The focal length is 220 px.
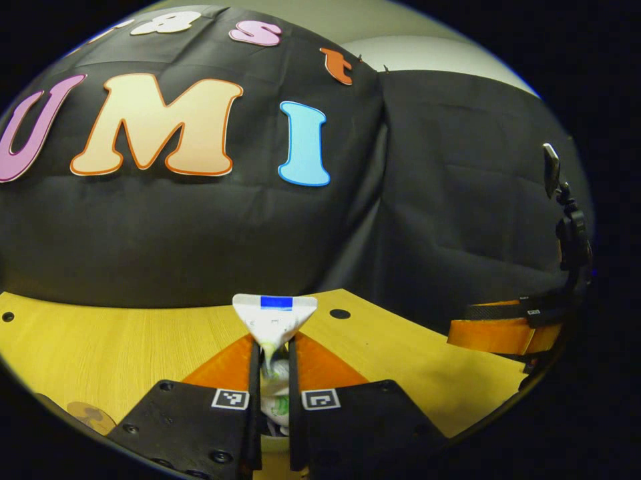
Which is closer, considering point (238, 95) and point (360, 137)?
point (238, 95)

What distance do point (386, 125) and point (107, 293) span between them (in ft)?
3.57

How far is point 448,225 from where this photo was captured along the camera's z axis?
1.933ft

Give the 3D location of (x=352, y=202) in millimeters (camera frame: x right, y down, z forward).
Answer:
(106, -138, 681)

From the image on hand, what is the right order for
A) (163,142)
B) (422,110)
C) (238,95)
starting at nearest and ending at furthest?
1. (163,142)
2. (238,95)
3. (422,110)

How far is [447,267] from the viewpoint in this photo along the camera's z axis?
0.59m

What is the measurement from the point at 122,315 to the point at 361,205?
76.8 centimetres

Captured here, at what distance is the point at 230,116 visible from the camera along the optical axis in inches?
15.10

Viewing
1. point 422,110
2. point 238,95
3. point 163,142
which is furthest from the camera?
point 422,110

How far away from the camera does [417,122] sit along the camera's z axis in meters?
0.62

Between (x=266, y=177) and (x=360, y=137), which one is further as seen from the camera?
(x=360, y=137)

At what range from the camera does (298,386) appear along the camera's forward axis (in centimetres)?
7.5

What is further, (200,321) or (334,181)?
(334,181)

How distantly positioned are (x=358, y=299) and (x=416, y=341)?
261 millimetres

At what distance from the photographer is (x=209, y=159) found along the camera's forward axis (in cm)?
37.6

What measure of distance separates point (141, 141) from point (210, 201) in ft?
0.73

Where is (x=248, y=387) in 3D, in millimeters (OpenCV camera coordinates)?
(-27, 73, 68)

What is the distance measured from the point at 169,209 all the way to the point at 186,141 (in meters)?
0.17

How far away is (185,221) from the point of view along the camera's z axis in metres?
0.38

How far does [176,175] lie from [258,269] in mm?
315

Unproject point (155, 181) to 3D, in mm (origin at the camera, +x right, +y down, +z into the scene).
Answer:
(-318, -138, 315)

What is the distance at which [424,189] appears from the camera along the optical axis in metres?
0.65

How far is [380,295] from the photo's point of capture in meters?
0.77
